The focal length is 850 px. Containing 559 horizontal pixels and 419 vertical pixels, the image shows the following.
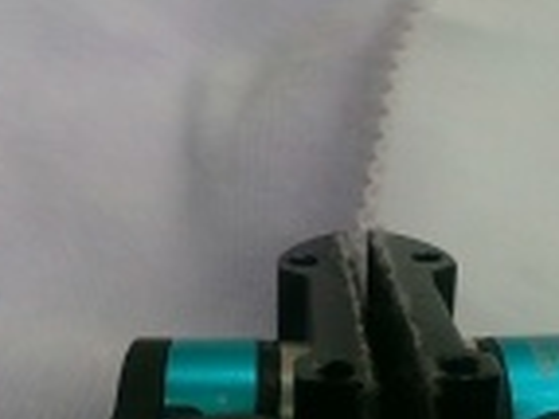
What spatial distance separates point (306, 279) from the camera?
3.72 inches

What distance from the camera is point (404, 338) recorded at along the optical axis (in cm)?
8.4

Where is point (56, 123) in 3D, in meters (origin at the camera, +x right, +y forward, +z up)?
(-0.034, 0.132, 0.013)

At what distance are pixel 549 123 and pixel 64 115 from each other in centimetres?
7.8

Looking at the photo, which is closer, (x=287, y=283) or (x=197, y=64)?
(x=287, y=283)

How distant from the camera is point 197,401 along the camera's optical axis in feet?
0.260

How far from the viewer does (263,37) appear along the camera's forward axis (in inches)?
5.67

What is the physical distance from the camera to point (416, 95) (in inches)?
5.57

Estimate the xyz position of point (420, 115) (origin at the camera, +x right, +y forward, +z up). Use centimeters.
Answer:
(2.3, 14.0, 1.5)

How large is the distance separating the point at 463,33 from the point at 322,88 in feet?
0.093

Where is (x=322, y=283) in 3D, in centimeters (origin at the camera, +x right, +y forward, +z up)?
(0.5, 9.3, -0.8)

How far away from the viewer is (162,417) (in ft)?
0.258

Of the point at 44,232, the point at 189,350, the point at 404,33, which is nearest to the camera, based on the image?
the point at 189,350

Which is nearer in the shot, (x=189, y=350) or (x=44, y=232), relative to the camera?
(x=189, y=350)

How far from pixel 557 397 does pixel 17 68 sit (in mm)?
97

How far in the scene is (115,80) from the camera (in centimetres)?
13.7

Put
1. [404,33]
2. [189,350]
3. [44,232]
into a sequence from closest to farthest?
[189,350] < [44,232] < [404,33]

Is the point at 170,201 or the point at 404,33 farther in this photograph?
the point at 404,33

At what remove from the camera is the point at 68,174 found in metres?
0.128

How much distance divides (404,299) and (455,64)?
0.069 m

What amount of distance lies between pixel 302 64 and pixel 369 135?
0.055 feet

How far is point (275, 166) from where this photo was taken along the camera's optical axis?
0.128 meters

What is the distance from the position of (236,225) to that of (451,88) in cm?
5.0
